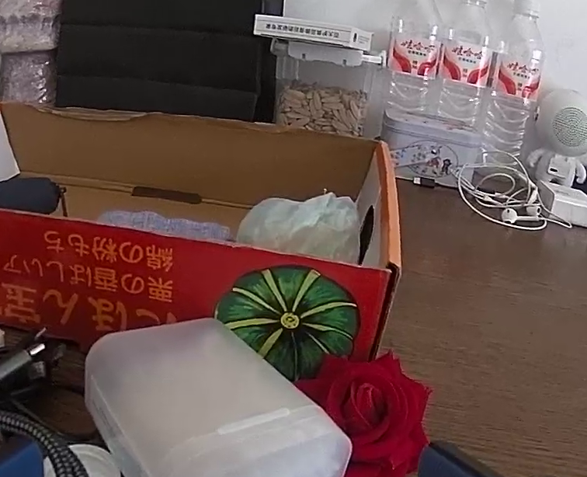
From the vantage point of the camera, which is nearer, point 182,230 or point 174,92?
point 182,230

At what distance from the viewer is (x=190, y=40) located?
0.617 m

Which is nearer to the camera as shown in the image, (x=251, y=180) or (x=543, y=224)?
(x=251, y=180)

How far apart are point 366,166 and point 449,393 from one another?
0.684 ft

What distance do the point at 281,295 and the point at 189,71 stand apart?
18.36 inches

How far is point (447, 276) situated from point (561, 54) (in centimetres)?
43.2

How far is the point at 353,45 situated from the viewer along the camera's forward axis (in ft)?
1.792

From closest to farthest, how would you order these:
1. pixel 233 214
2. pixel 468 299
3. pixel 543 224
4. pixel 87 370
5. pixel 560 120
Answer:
1. pixel 87 370
2. pixel 468 299
3. pixel 233 214
4. pixel 543 224
5. pixel 560 120

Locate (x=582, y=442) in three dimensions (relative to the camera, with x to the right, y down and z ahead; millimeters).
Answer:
(146, 95, 247)

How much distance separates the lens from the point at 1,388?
0.614ft

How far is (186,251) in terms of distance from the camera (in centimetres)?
22.6

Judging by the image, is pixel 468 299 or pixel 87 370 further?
pixel 468 299

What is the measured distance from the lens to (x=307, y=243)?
30.0 cm

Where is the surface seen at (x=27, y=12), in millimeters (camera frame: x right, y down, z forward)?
(-319, -290, 625)

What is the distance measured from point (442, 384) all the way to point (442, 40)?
489mm

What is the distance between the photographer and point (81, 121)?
1.470 ft

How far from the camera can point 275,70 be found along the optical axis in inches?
25.25

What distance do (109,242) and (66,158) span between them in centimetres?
27.0

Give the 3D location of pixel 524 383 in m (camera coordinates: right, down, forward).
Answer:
(0.127, 0.075, 0.289)

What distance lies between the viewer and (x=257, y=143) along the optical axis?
0.439 meters

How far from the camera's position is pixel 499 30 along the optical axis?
25.10 inches

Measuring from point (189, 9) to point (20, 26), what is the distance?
0.730 feet

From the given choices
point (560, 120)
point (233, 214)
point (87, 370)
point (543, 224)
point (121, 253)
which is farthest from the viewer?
point (560, 120)
